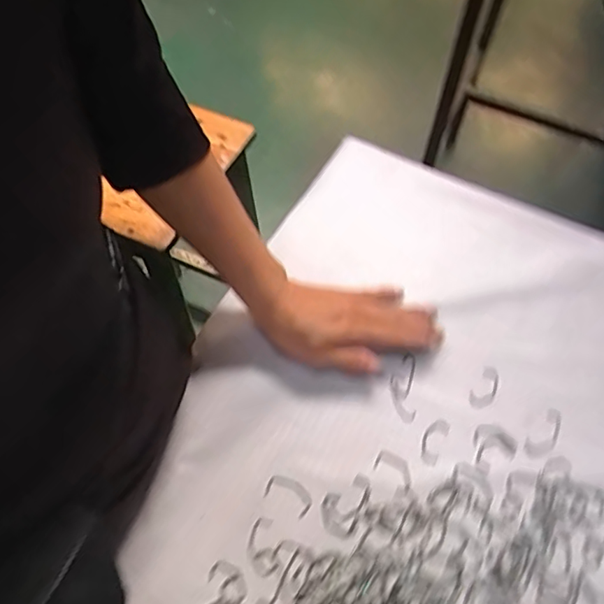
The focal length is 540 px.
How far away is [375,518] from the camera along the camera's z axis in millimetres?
412

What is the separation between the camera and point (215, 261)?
0.445 m

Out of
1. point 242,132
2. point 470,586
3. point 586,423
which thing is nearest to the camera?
point 470,586

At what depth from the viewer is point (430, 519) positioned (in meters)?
0.411

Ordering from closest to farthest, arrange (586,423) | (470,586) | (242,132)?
(470,586) < (586,423) < (242,132)

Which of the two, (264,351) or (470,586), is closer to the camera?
(470,586)

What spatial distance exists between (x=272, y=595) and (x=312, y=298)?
226 millimetres

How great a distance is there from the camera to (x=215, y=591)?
0.385 metres

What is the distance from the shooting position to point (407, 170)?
59.1 centimetres

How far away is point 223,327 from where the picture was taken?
0.481 metres

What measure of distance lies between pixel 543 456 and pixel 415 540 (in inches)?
4.95

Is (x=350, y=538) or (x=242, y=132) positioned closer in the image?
(x=350, y=538)

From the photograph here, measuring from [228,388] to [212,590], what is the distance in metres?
0.149

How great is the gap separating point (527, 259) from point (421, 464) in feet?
0.812

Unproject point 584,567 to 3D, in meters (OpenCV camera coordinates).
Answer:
(0.208, 0.195, 0.396)

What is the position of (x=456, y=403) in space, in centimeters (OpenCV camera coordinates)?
(13.1, 8.6, 45.8)

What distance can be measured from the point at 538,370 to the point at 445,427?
10.0 centimetres

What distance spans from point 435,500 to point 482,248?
0.269m

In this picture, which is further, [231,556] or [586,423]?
[586,423]

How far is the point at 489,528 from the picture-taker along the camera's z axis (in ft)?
1.343

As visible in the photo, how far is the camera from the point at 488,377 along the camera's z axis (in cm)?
47.1

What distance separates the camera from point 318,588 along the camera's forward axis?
1.271ft

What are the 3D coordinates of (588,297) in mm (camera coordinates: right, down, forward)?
(272, -4, 511)
